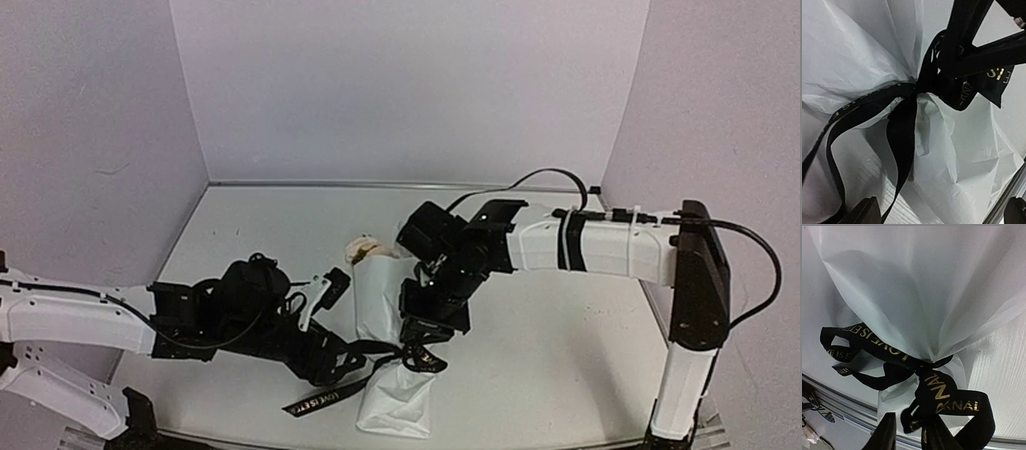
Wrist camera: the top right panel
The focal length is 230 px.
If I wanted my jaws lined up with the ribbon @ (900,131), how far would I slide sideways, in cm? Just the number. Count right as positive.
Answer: -3.6
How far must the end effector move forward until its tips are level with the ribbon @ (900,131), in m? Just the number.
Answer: 0.084
